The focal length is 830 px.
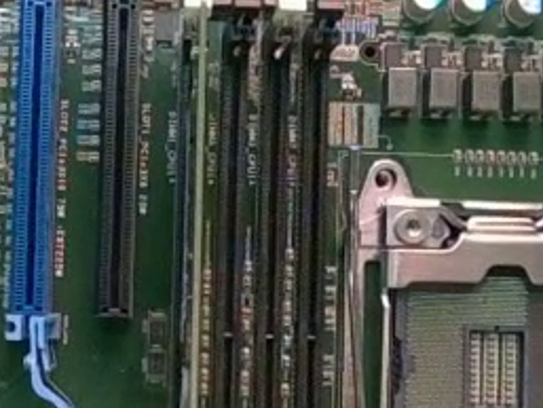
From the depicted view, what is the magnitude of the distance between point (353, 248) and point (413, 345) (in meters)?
0.028

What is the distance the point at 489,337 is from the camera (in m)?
0.215

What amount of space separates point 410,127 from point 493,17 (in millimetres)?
36

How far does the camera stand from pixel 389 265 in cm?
21.0

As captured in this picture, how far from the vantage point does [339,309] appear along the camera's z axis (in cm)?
21.2

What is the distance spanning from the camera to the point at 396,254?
21.0 centimetres

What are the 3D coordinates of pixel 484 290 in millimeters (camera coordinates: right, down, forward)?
(53, 22, 216)

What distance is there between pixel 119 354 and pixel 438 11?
12.0cm

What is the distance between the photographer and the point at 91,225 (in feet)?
0.679

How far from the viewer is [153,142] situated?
0.695 ft

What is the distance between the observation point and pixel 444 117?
22.3 cm

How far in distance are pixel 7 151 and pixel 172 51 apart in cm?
4.9

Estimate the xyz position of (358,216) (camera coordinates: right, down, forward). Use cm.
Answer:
(2.1, 0.4, 21.3)

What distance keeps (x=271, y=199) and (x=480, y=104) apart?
5.7 cm

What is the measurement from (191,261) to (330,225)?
37 millimetres

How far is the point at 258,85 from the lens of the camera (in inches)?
8.48

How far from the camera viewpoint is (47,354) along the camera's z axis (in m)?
0.192

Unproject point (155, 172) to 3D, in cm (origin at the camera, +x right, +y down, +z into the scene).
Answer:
(-3.0, -0.8, 21.1)
